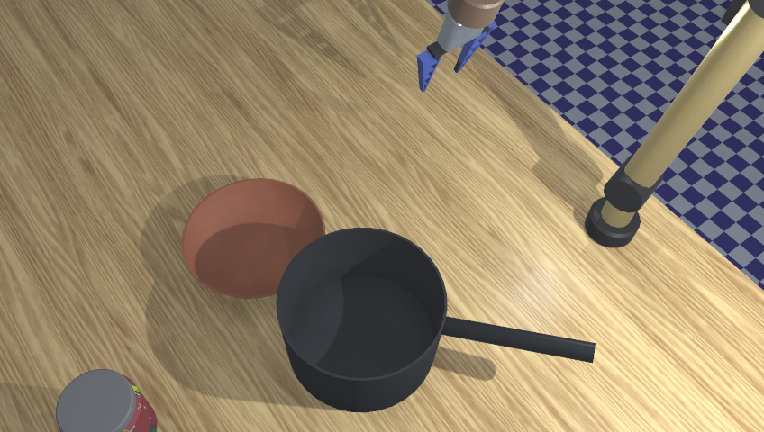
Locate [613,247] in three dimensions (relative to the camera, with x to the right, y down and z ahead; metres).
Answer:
(0.331, 0.046, 0.988)

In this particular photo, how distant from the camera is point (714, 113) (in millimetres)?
2099

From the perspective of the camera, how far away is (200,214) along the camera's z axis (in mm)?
967

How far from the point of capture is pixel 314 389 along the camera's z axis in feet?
2.711

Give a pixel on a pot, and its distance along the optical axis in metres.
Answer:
(378, 319), 0.914 metres

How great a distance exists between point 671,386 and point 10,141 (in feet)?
3.350

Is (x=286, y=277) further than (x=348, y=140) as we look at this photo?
No

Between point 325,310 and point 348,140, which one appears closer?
point 325,310

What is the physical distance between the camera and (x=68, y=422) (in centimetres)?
73.1

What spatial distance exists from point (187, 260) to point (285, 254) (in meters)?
0.132

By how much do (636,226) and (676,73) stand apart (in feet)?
4.688

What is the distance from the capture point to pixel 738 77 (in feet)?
2.336

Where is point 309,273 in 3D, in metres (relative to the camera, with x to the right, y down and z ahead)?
(-0.094, 0.074, 0.890)

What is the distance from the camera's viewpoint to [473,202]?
103.2cm

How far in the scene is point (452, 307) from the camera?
3.059 feet

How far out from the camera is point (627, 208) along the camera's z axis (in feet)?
3.000

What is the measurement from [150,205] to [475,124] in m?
0.520

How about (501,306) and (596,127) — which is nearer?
(501,306)
